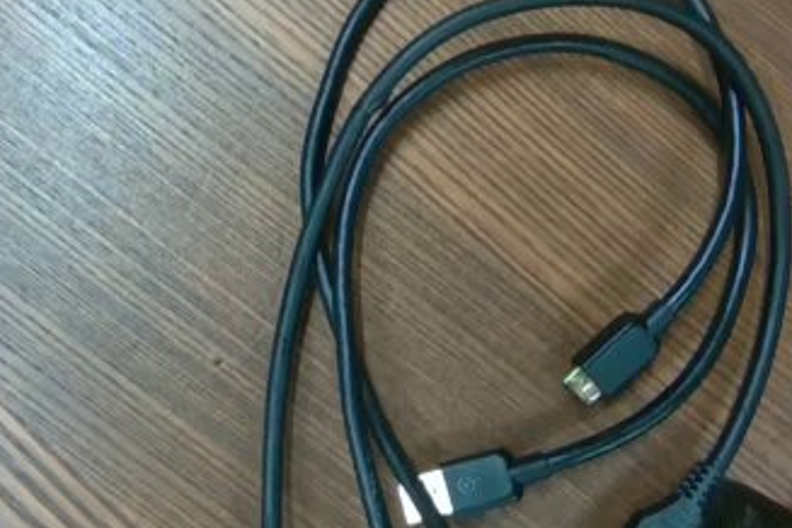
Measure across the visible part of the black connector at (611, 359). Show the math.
True size: about 2.7 cm
Edges: (574, 393), (648, 327)
Size in pixels = sqrt((648 - 574)^2 + (393 - 327)^2) = 99 px
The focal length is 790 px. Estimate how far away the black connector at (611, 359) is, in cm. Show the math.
Depth = focal length * true size / size in pixels = 790 * 2.7 / 99 = 21.5 cm
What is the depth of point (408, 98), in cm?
22.3
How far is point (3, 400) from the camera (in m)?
0.216
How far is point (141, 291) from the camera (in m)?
0.220
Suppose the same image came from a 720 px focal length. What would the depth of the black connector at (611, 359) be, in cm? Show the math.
Depth = focal length * true size / size in pixels = 720 * 2.7 / 99 = 19.6 cm
